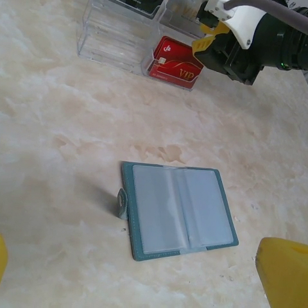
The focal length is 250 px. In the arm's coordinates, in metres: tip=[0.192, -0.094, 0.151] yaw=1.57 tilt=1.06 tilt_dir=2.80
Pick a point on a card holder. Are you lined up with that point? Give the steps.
Card holder: at (179, 208)
Where the gripper would land if lowered vertically: (40, 272)
Error right in the image ≈ 0.141 m
Error up in the image ≈ 0.073 m
Image right, in the arm's axes = (cos(yaw), sin(yaw)) = (cos(1.57), sin(1.57)) = (0.001, 1.000)
Image up, in the arm's axes = (-sin(yaw), cos(yaw)) = (-1.000, 0.001)
Move = error right × image right + error up × image up = 0.141 × (0.001, 1.000) + 0.073 × (-1.000, 0.001) = (-0.073, 0.141) m
New position = tip + move = (0.192, -0.094) + (-0.073, 0.141) = (0.119, 0.047) m
Length of the move = √((-0.073)² + 0.141²) = 0.159 m
Lined up (within 0.02 m)? 0.159 ≥ 0.02, so no
